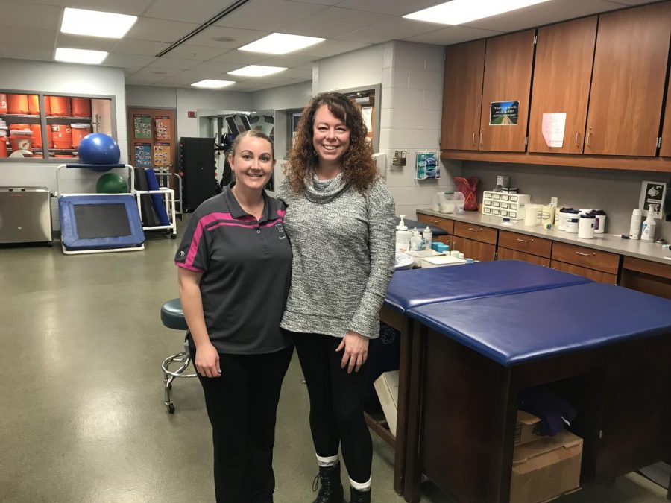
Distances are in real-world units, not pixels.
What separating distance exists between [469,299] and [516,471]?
64 centimetres

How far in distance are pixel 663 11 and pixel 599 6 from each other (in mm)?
413

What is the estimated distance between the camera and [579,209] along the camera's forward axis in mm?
4707

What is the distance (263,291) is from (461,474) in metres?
0.98

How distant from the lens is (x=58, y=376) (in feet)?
10.8

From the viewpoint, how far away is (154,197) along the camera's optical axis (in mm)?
8062

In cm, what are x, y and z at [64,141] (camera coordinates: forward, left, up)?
(839, 428, 174)

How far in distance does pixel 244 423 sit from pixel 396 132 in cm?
418

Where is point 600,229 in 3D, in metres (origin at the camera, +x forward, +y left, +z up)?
(4.36, -2.17, 0.18)

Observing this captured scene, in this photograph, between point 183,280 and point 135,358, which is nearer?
point 183,280

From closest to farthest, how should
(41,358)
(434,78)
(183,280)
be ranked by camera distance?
(183,280) < (41,358) < (434,78)

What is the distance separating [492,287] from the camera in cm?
230

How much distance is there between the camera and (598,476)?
1983 millimetres

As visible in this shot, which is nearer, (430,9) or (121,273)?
(430,9)

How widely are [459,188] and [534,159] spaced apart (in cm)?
122

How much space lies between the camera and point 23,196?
6891mm

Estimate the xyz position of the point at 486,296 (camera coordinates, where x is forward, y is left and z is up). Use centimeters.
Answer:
(218, -62, -18)

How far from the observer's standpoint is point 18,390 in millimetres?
3104

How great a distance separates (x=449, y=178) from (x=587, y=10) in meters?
2.28

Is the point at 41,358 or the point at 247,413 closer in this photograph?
the point at 247,413

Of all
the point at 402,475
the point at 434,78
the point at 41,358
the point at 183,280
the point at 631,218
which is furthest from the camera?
the point at 434,78

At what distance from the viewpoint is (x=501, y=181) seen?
5.39 meters

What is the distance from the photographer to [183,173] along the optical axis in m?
10.2
